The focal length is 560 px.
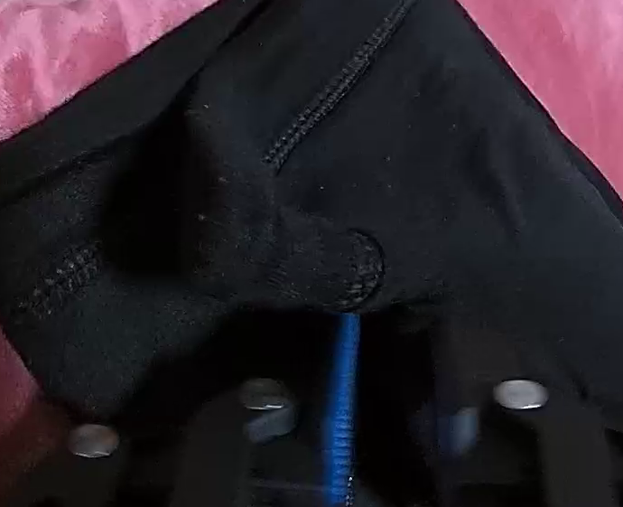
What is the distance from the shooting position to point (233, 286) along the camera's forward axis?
0.373ft

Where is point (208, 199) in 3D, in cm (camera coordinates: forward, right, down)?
(11.3, -2.1, -1.1)

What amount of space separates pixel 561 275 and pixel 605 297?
0.065 feet

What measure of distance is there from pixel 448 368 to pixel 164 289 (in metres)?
0.063

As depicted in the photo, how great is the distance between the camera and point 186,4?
0.531ft

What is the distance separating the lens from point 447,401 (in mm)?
78

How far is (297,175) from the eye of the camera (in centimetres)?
14.4

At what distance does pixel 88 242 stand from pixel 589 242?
0.146 m

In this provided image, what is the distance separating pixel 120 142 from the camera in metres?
0.120

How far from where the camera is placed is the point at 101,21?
14.6cm

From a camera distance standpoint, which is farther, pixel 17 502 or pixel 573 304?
pixel 573 304

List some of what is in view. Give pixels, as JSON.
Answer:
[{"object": "black pants", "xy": [392, 127]}]

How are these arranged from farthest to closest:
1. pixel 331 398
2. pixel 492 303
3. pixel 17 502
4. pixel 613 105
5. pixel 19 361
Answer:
pixel 613 105, pixel 492 303, pixel 19 361, pixel 331 398, pixel 17 502

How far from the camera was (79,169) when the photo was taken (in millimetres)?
115

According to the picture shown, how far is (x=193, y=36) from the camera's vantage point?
14.3 centimetres

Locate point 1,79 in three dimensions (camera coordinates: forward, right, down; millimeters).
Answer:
(122, -82, -40)

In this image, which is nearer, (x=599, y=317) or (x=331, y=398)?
(x=331, y=398)

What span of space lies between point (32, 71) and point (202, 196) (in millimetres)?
63
